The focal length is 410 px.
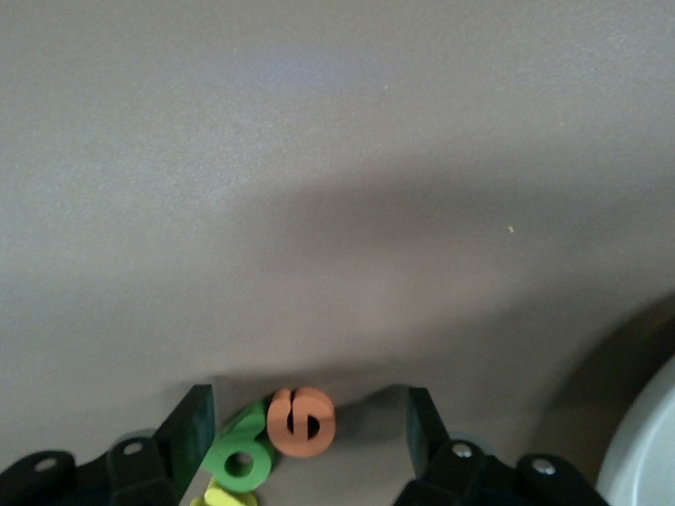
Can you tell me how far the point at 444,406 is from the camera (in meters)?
0.16

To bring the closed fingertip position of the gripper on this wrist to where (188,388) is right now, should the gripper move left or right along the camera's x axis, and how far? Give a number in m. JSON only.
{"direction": "left", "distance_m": 0.048}

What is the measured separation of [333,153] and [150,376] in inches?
4.35

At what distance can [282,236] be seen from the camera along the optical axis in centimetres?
14.7

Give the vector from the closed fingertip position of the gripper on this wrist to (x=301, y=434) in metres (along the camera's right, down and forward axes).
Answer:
(-0.004, 0.007, -0.012)

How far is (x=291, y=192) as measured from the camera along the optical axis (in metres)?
0.14

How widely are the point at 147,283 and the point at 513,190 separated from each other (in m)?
0.14

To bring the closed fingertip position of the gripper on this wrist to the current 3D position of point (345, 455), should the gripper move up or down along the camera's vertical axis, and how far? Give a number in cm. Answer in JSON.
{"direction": "down", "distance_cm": 2.0}

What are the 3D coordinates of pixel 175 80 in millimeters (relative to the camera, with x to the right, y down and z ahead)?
(-56, -60, 139)

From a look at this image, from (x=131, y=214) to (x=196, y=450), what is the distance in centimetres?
8.5

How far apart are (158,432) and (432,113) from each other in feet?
0.44

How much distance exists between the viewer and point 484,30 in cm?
13.4

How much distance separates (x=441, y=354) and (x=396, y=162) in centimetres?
7.3

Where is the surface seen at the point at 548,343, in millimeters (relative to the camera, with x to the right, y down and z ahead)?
(78, 33, 151)

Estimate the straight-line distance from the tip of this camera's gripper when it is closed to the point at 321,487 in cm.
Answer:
3.5

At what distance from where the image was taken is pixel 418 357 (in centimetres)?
15.3

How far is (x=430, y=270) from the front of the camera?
0.15 metres

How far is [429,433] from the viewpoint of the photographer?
0.12 m

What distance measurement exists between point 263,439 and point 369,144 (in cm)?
11.7

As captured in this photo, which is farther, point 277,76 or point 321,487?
point 321,487

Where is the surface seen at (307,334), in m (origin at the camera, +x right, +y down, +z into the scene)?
(-0.012, 0.030, 0.153)

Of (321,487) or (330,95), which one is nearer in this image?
(330,95)

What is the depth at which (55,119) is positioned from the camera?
0.465ft

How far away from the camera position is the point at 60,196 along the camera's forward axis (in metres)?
0.15
